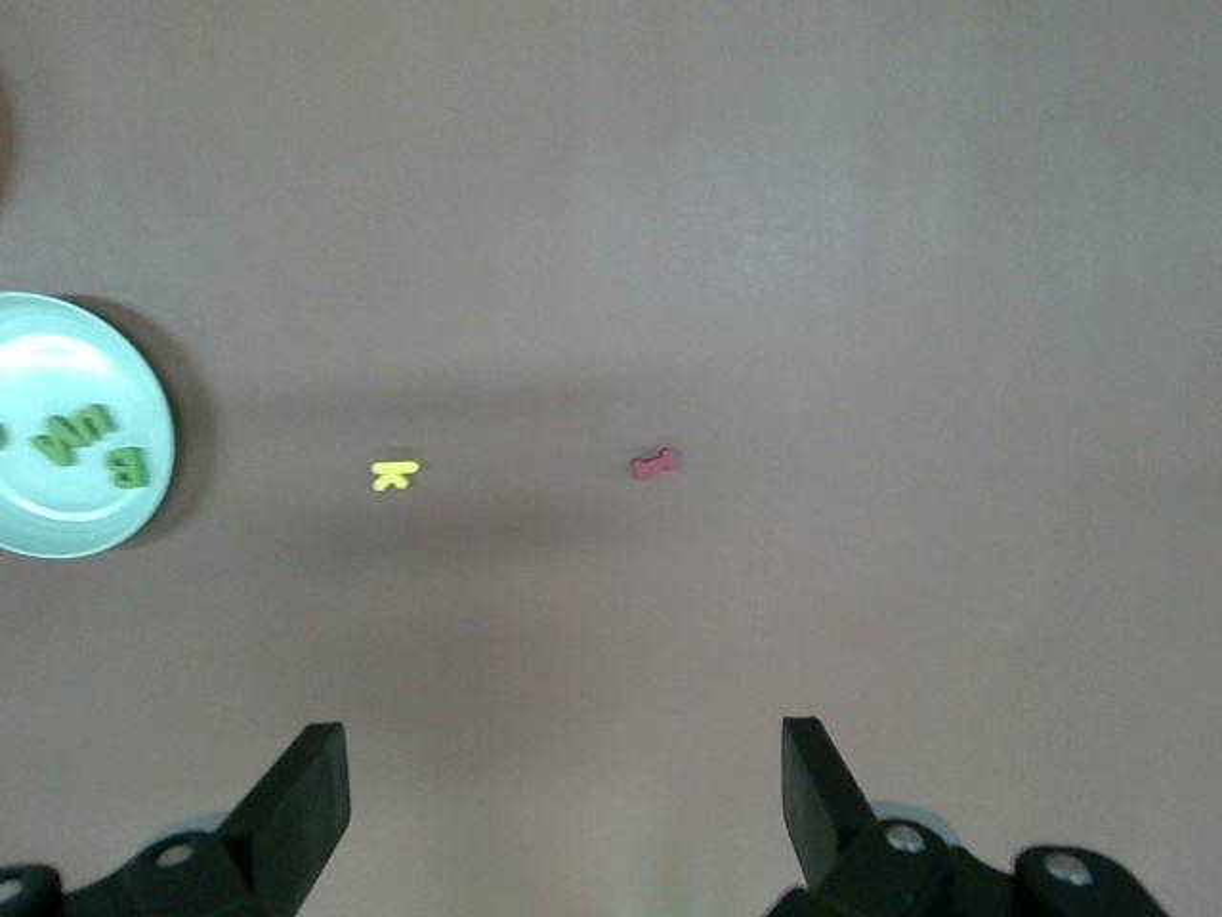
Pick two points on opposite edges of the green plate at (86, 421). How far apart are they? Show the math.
Real size ~ 18.2 cm
Edge pixels: (87, 312), (87, 554)
Apparent size = 554 - 312 = 242 px
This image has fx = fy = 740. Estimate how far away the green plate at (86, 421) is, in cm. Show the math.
Distance from the camera = focal length * real size / apparent size = 740 * 18.2 / 242 = 55.7 cm
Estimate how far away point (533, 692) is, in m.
0.605
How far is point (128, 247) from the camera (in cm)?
53.2
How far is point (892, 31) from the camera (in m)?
0.494
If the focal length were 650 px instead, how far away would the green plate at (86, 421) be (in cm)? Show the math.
Distance from the camera = focal length * real size / apparent size = 650 * 18.2 / 242 = 48.9 cm
